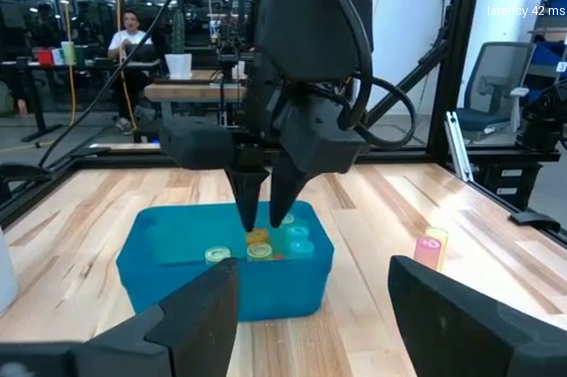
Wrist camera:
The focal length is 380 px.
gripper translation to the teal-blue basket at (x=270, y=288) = Left 0.9 in; down 4.7 in; forward 7.2 in
